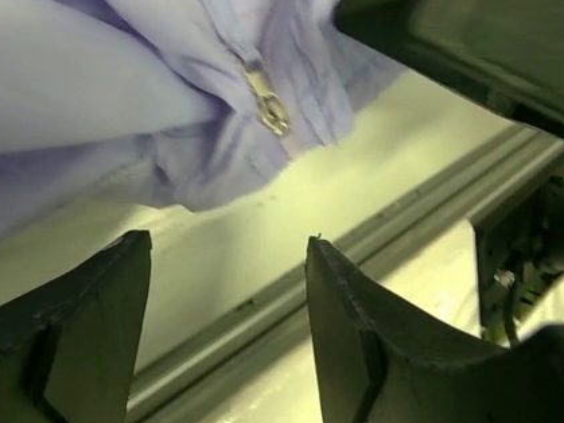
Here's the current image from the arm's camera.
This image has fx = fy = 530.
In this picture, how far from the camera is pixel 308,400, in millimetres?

236 mm.

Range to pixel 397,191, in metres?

0.277 m.

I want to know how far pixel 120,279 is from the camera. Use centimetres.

11.7 cm.

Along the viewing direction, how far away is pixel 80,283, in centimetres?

10.2 cm.

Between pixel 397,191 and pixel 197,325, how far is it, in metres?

0.133 m.

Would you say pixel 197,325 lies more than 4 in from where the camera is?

Yes.

